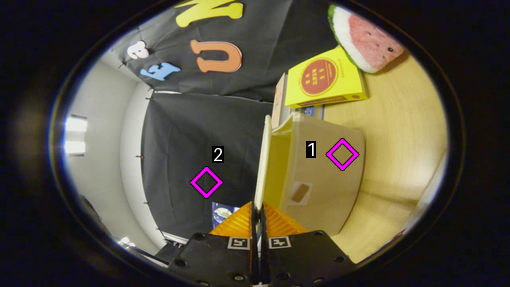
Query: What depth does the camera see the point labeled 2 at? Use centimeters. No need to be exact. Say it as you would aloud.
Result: One hundred eight centimetres.
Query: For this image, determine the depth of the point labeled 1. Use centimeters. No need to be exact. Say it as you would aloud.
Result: Seventeen centimetres.
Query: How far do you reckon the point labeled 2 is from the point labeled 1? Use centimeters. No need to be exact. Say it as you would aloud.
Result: One hundred sixteen centimetres.
